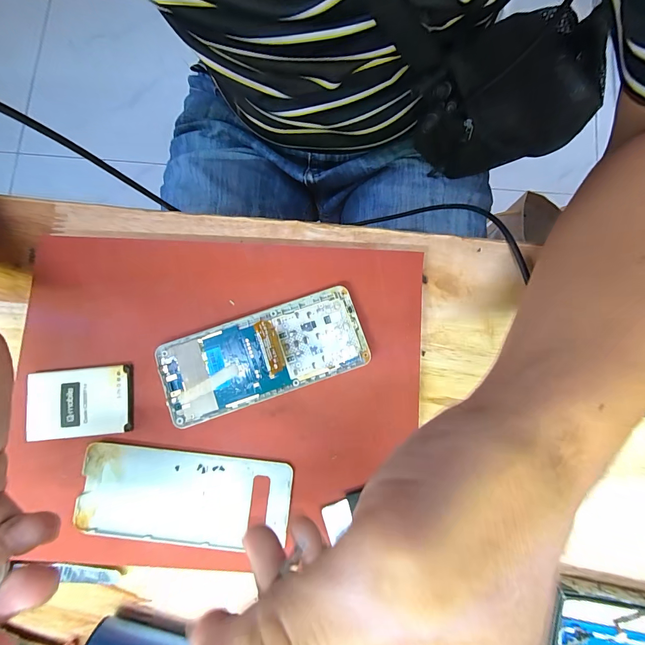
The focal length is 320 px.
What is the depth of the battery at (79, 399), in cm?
18.4
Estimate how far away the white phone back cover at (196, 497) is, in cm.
18.3
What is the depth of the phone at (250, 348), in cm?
18.9
